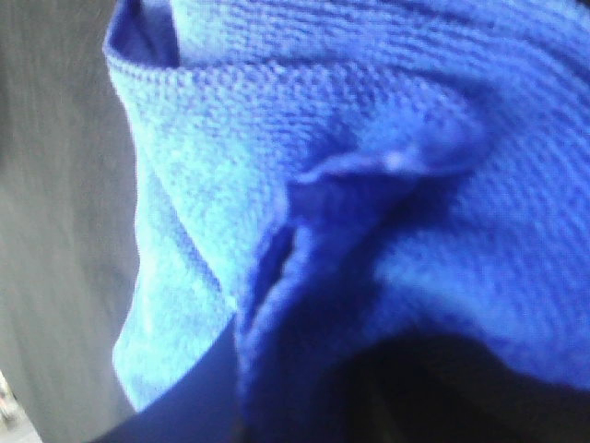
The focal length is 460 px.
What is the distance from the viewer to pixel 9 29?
0.777ft

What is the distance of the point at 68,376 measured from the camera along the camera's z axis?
0.307 metres

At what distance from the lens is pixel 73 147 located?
0.716ft

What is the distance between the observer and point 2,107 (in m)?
0.270

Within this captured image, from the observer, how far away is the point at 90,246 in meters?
0.232

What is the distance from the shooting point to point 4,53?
0.249m

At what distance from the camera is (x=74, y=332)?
28.0 cm

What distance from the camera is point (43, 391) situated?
35.5cm

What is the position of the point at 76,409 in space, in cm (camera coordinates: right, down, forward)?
(-14.6, 13.6, 31.2)

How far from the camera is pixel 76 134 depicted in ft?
0.696
